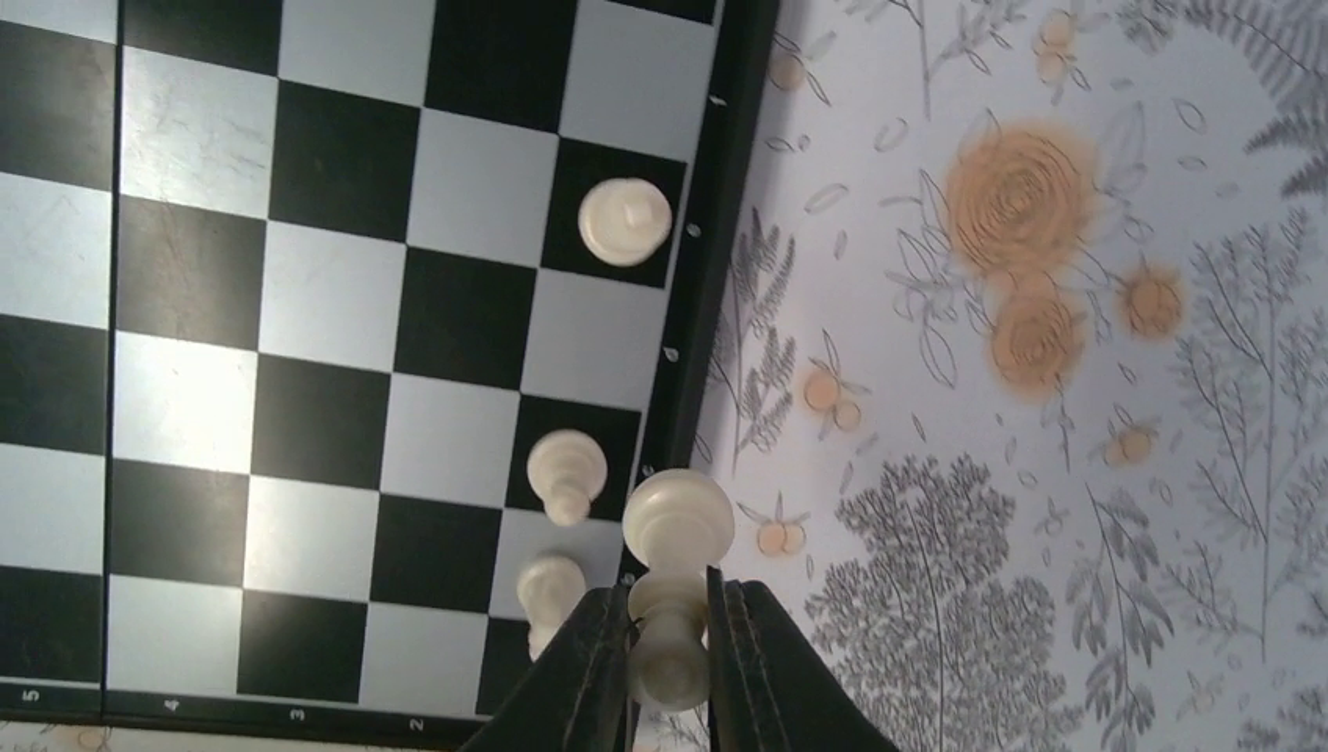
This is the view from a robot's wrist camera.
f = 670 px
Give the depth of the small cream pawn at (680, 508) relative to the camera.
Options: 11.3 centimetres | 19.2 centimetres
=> 11.3 centimetres
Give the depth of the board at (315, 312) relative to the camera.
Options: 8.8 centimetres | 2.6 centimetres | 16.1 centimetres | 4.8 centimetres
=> 16.1 centimetres
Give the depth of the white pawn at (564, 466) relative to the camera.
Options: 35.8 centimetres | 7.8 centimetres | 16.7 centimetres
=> 16.7 centimetres
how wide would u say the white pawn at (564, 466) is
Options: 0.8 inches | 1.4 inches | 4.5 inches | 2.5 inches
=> 0.8 inches
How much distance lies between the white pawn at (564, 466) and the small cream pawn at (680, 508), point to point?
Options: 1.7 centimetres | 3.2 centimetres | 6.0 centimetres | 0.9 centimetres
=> 6.0 centimetres
